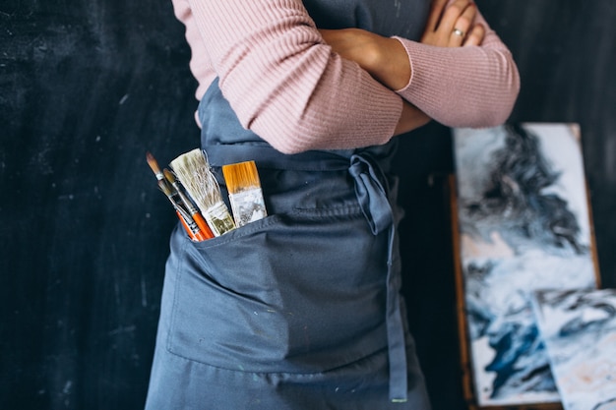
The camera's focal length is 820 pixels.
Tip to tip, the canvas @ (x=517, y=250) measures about 0.59 m.
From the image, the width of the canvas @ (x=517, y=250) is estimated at 0.29 m.
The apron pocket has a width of 0.32 m.
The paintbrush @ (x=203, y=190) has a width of 0.04 m.
